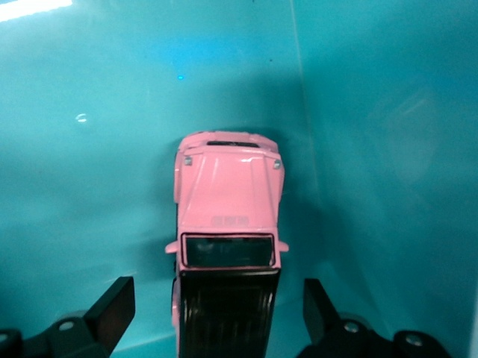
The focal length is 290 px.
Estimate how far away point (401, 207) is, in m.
0.105
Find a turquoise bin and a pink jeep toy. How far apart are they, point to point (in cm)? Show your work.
Turquoise bin: at (362, 87), depth ≈ 10.6 cm
Pink jeep toy: at (228, 247), depth ≈ 12.5 cm
Offset in the image plane ≈ 8.1 cm
Depth offset = 12.5 − 10.6 = 1.9 cm
Distance = √(offset in the image plane² + depth offset²) = √(8.1² + 1.9²) = 8.3 cm
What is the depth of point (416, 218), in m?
0.099
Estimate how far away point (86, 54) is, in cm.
12.9
